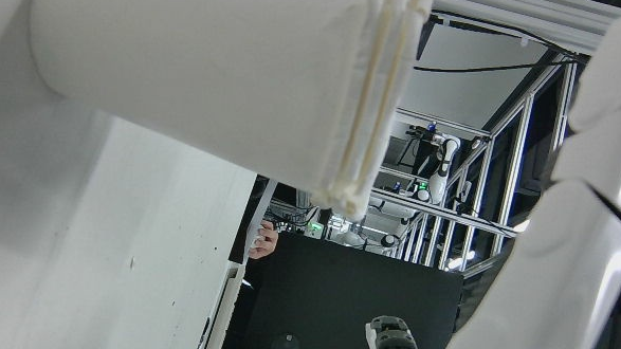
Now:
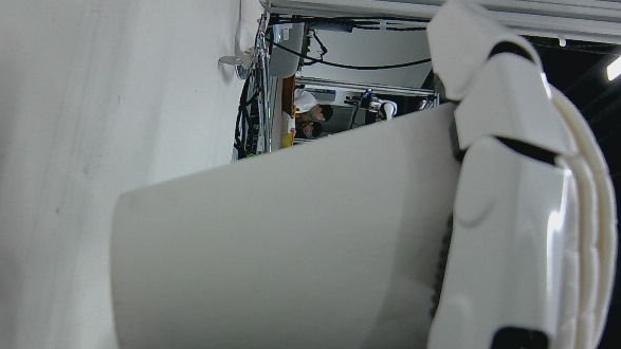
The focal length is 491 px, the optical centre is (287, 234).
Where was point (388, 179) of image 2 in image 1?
out of view
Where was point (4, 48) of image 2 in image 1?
out of view
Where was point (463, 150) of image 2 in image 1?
on the gripper
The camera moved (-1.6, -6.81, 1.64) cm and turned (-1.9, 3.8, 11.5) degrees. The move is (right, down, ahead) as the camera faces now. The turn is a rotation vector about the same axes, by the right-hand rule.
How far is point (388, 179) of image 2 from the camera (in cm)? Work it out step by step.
In image 1: out of view, so can't triangulate
Depth ≈ 10.5 cm
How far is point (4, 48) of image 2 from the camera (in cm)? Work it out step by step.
In image 1: out of view, so can't triangulate
Depth ≈ 13.9 cm
